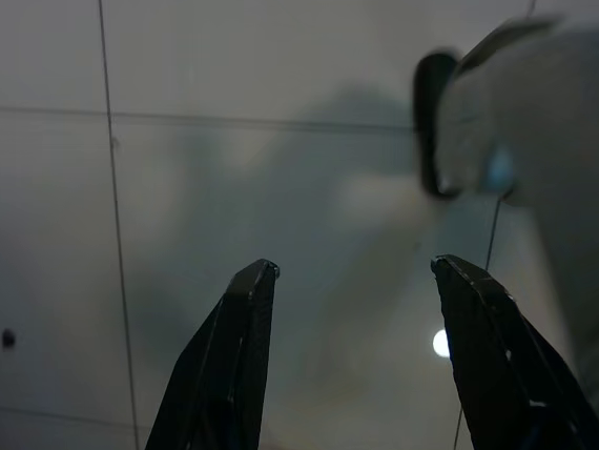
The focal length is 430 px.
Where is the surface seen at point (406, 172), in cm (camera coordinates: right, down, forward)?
(14.7, -7.1, 58.5)

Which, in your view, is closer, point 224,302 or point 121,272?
point 224,302

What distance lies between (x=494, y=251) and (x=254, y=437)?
0.57 metres

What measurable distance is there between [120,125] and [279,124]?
23.5cm

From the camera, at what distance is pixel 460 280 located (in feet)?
0.31

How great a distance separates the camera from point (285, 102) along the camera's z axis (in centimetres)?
58.5

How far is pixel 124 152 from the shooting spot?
2.114 feet

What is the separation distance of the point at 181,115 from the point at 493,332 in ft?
1.96

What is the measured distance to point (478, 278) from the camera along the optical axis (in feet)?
0.30

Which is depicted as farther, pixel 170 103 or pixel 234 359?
pixel 170 103

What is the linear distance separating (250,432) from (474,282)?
0.05m

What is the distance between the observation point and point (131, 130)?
24.84 inches

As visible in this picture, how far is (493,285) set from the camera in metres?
0.09

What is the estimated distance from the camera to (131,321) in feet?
2.50

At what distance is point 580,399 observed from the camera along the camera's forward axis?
0.07m

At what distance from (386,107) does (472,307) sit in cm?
51.4

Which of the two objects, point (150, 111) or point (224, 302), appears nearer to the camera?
point (224, 302)

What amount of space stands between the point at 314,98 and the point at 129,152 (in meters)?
0.29

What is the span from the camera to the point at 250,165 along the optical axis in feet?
2.03

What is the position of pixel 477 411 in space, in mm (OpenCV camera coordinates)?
(35, 36, 83)

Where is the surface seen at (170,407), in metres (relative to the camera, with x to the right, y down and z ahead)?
(-0.020, 0.029, 0.069)
